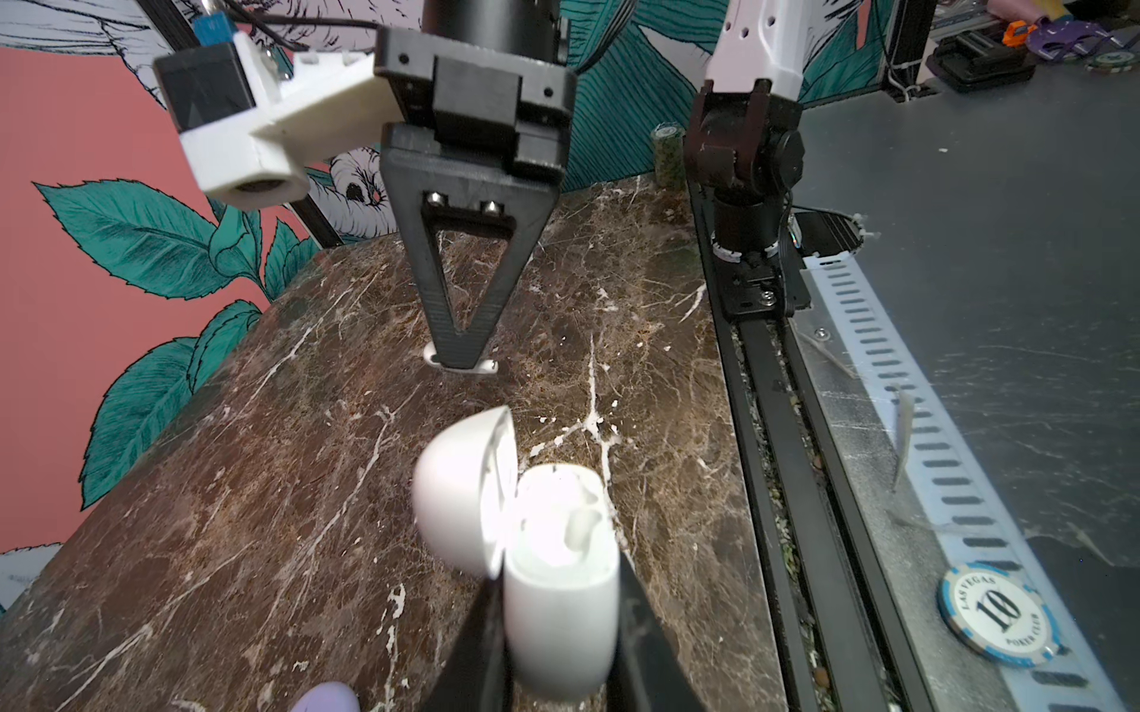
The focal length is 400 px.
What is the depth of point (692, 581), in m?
0.249
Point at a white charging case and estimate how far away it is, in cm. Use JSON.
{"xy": [528, 527], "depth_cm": 7.3}
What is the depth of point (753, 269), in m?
0.384
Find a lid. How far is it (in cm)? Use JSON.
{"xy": [465, 480], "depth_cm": 6.9}
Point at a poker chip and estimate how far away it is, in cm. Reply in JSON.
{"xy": [995, 612], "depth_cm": 19.5}
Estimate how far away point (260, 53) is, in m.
0.148
